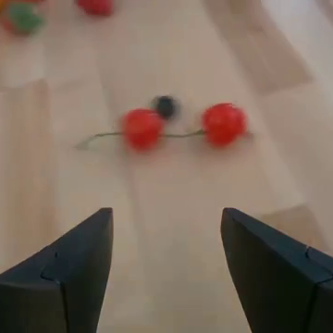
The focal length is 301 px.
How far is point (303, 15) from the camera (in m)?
0.22
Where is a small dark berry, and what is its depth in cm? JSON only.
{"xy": [165, 105], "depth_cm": 19.2}
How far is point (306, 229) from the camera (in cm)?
15.5
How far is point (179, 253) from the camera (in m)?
0.16
